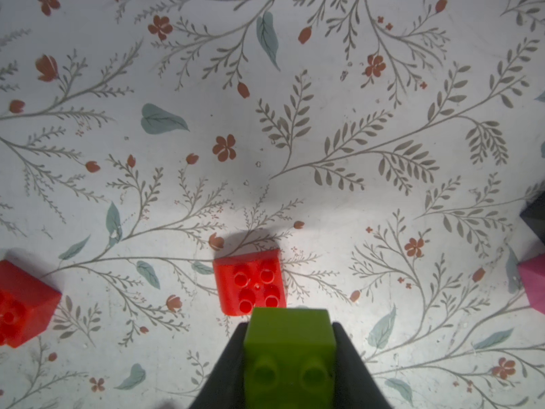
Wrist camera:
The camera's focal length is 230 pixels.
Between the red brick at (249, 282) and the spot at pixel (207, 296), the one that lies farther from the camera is the spot at pixel (207, 296).
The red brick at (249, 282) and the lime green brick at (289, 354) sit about 3 inches from each other.
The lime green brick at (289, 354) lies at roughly 3 inches from the camera.
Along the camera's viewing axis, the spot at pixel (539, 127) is 5 inches out.
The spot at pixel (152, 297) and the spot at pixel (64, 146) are 5 inches apart.
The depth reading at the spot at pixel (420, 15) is 5 inches.
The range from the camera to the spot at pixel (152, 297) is 7 inches.
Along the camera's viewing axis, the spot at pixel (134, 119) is 6 inches out.
